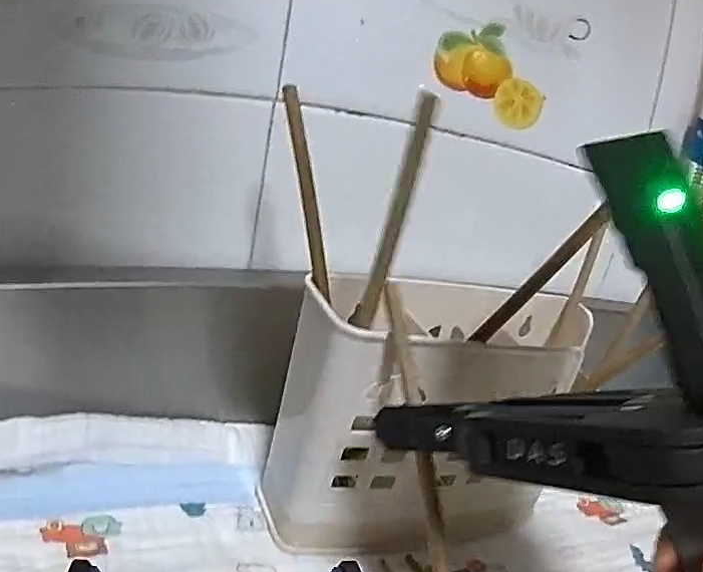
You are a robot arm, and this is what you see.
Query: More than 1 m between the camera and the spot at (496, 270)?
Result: No.
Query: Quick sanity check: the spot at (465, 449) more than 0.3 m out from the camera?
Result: No.
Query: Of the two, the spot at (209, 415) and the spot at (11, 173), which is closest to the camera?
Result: The spot at (11, 173), I think.
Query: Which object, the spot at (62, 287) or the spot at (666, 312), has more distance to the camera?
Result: Farther: the spot at (62, 287)
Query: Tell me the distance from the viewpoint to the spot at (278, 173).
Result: I'd say 0.373 m.
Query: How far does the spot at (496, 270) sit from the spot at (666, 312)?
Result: I get 0.322 m.
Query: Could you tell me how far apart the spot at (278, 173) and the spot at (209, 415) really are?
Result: Roughly 0.160 m.
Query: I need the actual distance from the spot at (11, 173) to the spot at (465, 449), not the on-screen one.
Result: Around 0.275 m.
